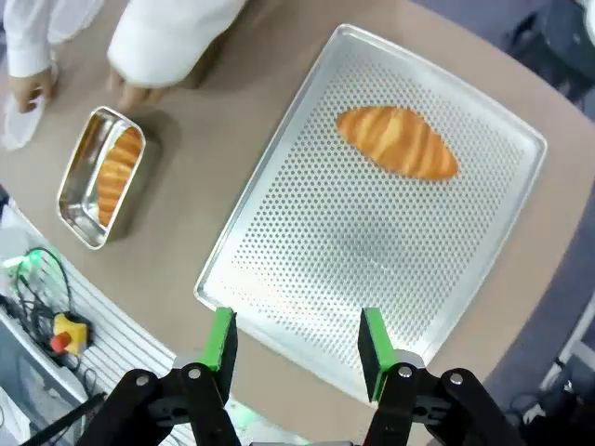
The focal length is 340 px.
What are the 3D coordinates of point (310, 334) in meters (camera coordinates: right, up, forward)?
(0.016, -0.134, 0.416)

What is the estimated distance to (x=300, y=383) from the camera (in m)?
0.426

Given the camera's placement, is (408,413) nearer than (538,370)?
Yes

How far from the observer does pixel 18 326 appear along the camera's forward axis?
0.687 meters

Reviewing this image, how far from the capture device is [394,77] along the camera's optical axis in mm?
375

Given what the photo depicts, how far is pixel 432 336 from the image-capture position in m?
0.384

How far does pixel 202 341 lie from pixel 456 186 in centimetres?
39.9

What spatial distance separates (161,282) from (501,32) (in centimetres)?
155.3

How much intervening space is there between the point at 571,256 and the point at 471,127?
1244 mm

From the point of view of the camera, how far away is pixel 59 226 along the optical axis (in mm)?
492

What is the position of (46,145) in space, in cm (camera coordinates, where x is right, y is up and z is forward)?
(-47.2, 15.7, 49.0)

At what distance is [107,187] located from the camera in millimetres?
416

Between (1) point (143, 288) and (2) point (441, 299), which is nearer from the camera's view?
(2) point (441, 299)

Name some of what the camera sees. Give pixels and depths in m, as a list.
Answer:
- filled container (79, 208): 0.459 m

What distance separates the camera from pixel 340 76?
38.7cm

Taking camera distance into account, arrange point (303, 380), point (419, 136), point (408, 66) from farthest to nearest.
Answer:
point (303, 380)
point (408, 66)
point (419, 136)

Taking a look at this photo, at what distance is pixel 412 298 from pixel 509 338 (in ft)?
0.506

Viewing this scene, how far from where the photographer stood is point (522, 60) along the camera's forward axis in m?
0.872
